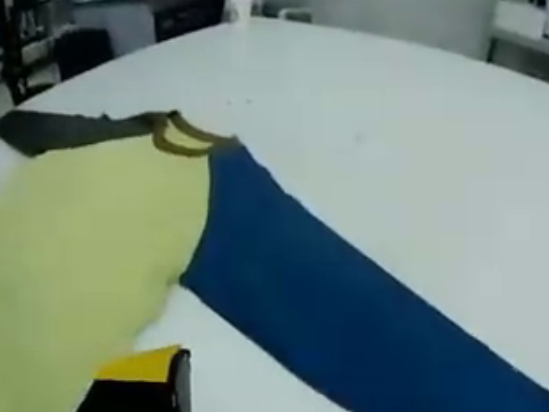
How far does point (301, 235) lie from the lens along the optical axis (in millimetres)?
338

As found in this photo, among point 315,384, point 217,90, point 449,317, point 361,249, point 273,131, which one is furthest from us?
point 217,90

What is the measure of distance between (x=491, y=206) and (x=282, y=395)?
0.972 feet

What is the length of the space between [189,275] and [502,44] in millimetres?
2473

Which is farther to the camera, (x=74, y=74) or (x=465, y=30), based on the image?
(x=74, y=74)

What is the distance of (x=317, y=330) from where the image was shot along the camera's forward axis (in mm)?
260

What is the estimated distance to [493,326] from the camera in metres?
0.245

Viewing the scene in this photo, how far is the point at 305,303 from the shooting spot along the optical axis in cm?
27.9

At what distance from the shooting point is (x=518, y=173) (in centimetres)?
40.5

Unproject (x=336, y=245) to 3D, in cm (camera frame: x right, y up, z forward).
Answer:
(5.5, -3.5, 32.6)

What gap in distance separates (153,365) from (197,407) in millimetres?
151

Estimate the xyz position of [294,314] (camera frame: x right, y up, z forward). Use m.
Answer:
(0.013, -0.081, 0.272)

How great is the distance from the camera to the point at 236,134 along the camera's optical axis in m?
0.498

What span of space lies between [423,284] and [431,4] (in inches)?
99.65

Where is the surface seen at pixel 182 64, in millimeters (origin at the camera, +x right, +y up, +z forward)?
(-215, 301, 761)

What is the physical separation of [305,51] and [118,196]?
581 mm

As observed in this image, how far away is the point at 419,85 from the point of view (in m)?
0.640

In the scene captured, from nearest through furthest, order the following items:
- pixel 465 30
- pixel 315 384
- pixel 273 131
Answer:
pixel 315 384 < pixel 273 131 < pixel 465 30

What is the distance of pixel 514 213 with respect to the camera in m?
0.345

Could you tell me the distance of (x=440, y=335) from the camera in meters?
0.245

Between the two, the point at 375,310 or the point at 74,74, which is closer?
the point at 375,310

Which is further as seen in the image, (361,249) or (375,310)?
(361,249)

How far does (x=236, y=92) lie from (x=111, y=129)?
221 mm
